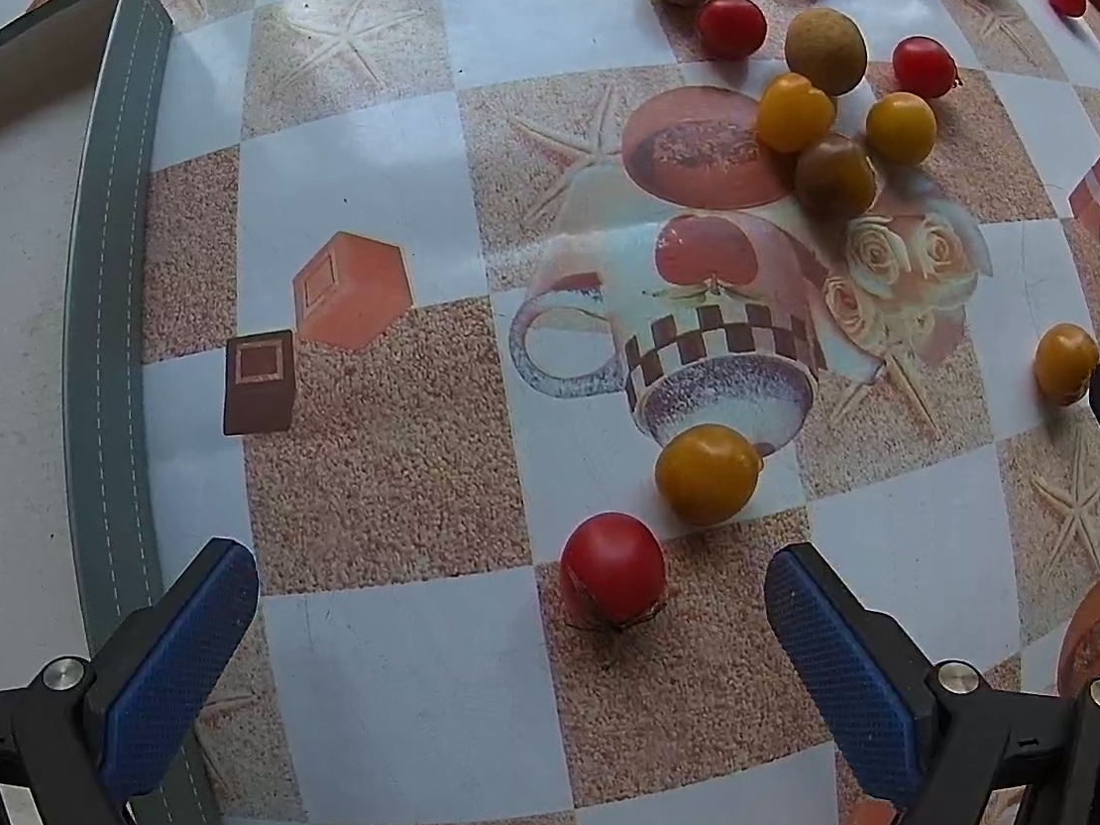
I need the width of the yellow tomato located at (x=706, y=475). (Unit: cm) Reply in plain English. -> My estimate is 2.1 cm.
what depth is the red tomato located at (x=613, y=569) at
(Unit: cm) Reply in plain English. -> The depth is 11.2 cm.
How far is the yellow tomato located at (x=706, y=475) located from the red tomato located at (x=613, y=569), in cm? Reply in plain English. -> Approximately 2.6 cm.
